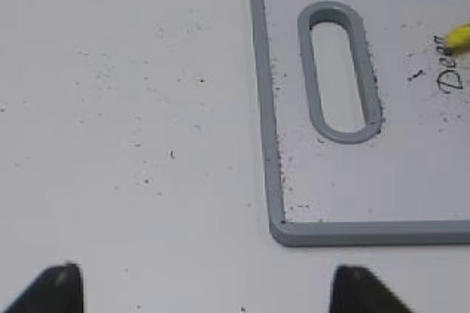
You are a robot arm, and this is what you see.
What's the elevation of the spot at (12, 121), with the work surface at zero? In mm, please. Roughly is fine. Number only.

0

